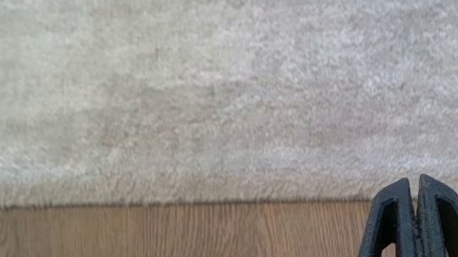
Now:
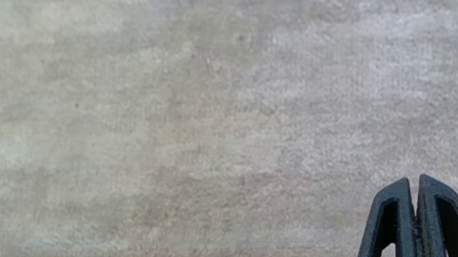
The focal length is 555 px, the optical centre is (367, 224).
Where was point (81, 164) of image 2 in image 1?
[17, 72]
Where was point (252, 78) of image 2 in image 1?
out of view
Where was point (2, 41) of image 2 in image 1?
out of view
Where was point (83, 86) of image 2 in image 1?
out of view
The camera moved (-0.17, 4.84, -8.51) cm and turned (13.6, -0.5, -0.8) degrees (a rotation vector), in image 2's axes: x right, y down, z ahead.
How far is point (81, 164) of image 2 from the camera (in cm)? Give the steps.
Match in image 1: (17, 72)
Lens distortion: small
Without the rotation = (17, 72) rotated by (-13.6, 0.5, 0.8) degrees = (37, 203)
Disparity in x = 37 - 81 = -44 px
Pixels from centre = 37 - 367 = -330 px
Depth = (focal length × move right - pixels from centre × move ahead) / disparity = (555 × (-0.17) - (-330) × (-8.51)) / (-44) = (-94.35 - 2808.3) / (-44) = -2902.65 / (-44) = 66.0 cm
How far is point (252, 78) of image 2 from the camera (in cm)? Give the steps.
Match in image 1: out of view, so can't triangulate
Estimated depth ≈ 66.5 cm
